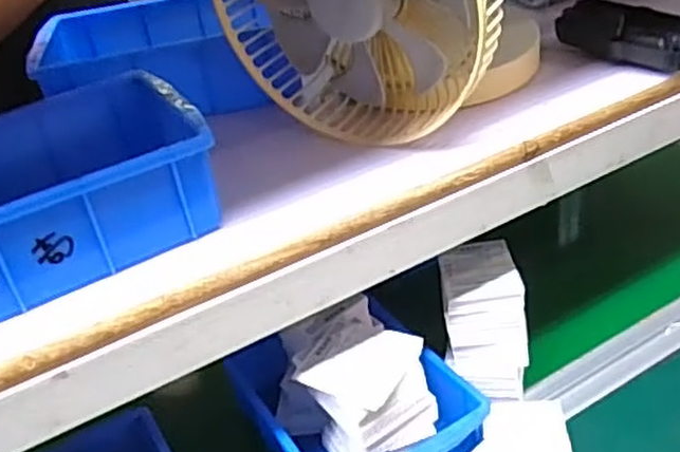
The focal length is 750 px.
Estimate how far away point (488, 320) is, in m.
0.554
